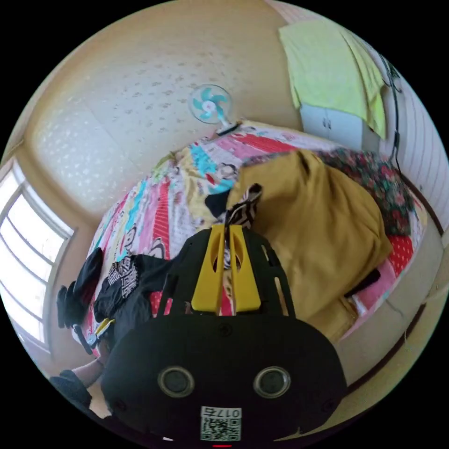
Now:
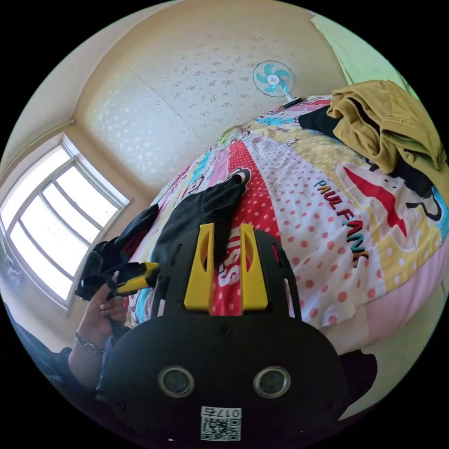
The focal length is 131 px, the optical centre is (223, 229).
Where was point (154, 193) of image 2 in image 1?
[96, 221]
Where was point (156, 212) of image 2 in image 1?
[101, 260]
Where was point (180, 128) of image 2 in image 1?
[117, 155]
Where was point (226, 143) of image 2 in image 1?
[159, 178]
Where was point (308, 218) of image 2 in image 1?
hidden
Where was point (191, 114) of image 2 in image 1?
[128, 140]
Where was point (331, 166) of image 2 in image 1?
hidden
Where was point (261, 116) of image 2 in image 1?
[196, 142]
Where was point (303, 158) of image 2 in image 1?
hidden
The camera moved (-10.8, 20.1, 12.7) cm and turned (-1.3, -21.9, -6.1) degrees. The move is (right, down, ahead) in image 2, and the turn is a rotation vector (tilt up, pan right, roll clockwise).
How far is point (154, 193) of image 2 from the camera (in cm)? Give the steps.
Same point in image 1: (96, 221)
Lens distortion: too large to triangulate
Depth by eye ≈ 169.7 cm
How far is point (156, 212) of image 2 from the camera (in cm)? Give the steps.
Same point in image 1: (101, 260)
Lens distortion: too large to triangulate
Depth by eye ≈ 73.1 cm
